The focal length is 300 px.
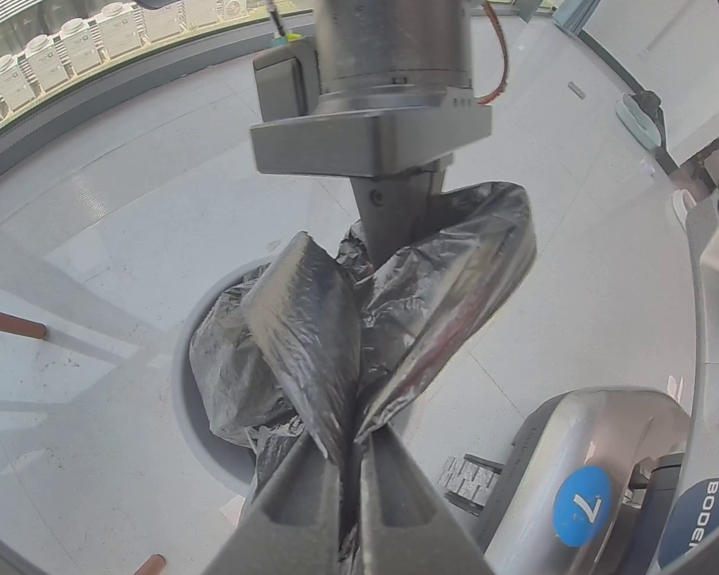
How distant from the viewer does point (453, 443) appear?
1.680ft

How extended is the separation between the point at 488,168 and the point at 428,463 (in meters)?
0.736

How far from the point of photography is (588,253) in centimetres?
80.1

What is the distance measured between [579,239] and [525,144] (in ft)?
1.184

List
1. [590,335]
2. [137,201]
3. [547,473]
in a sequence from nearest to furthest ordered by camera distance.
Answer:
1. [547,473]
2. [137,201]
3. [590,335]

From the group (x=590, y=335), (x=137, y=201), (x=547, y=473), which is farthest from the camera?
(x=590, y=335)

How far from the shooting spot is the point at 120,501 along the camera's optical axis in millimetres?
336

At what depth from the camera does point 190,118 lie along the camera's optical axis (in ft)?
1.892

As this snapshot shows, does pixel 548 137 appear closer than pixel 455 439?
No

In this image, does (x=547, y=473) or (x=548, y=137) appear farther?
(x=548, y=137)

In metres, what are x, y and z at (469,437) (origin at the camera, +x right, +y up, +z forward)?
(0.203, -0.279, 0.522)

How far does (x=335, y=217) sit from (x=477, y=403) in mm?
455

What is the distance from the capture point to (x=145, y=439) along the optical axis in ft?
1.255

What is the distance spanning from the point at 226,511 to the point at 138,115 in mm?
832

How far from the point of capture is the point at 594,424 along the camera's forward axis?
0.340 meters

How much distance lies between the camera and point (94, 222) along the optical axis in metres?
0.455

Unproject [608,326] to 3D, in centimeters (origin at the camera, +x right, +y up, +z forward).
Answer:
(70.2, -12.4, 72.7)

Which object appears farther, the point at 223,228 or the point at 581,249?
the point at 581,249

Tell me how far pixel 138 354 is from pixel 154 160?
1.315 feet

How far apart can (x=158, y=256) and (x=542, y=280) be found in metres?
0.848

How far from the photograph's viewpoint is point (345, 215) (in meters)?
0.608

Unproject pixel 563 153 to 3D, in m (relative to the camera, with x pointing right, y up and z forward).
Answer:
(0.772, 0.477, 0.948)

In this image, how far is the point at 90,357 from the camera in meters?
0.390
